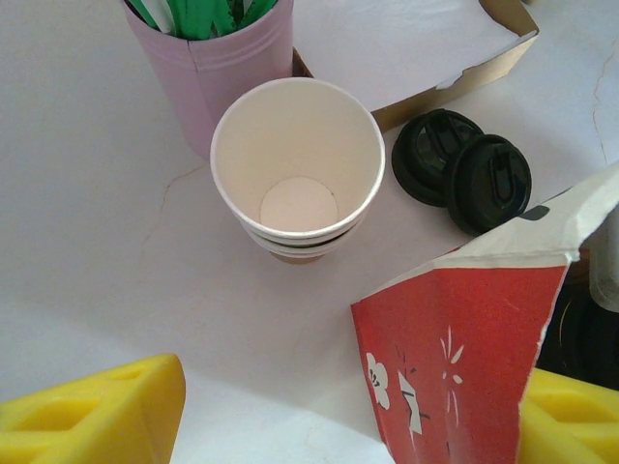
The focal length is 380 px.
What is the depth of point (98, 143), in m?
0.35
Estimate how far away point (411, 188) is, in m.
0.34
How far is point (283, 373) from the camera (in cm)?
30.4
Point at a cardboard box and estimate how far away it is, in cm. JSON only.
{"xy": [508, 14], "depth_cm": 36.4}
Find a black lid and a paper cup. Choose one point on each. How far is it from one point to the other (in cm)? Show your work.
Black lid: at (488, 176), depth ~ 31.1 cm
Paper cup: at (297, 149), depth ~ 25.7 cm
Gap in the image plane ~ 15.6 cm
Depth gap = 31.1 - 25.7 = 5.4 cm
Distance = sqrt(gap in the image plane**2 + depth gap**2) = sqrt(15.6**2 + 5.4**2) = 16.5 cm
